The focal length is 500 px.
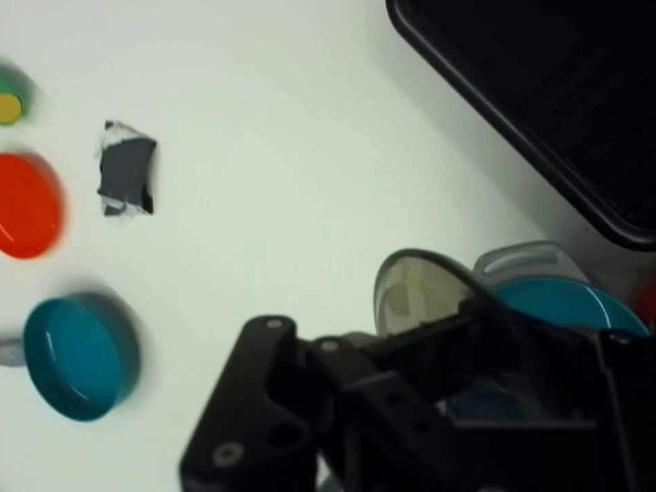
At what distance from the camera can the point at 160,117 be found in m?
0.417

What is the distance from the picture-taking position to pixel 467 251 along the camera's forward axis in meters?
0.343

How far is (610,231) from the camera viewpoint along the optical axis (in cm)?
28.3

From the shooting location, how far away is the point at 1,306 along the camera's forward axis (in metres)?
0.538

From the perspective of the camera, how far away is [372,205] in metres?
0.363

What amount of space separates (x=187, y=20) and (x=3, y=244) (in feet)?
0.938

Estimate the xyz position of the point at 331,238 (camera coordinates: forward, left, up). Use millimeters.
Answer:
(380, -3, 6)

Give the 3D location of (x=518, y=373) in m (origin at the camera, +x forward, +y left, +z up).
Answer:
(0.115, -0.045, -0.030)

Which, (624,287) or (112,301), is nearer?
(624,287)

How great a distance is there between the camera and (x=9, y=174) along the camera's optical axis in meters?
0.486

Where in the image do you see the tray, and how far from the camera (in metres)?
(611, 108), 0.293 metres

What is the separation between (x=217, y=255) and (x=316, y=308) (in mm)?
95

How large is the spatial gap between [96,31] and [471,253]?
1.146 ft

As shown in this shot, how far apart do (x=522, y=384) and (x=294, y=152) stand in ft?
0.958

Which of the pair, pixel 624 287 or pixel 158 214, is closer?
pixel 624 287

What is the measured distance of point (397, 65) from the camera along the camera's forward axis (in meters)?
0.338

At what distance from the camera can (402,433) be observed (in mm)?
85

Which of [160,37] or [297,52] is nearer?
[297,52]
